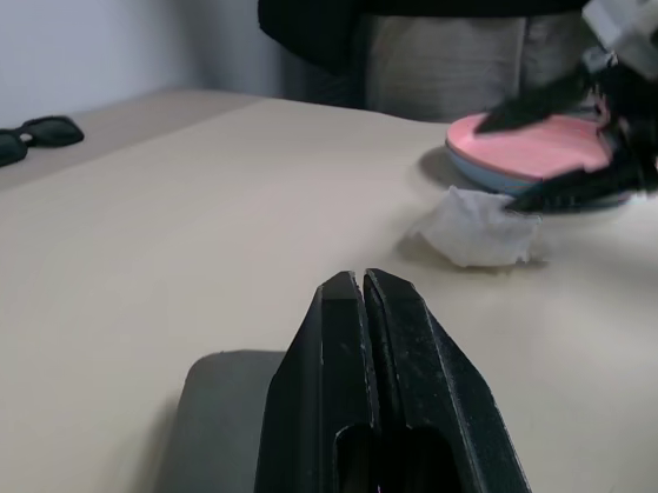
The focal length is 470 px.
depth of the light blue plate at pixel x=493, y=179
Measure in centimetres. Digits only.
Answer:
39.8
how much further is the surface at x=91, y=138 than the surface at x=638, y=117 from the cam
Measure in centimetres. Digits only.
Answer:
27.9
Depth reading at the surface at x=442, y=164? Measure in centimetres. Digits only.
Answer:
47.1
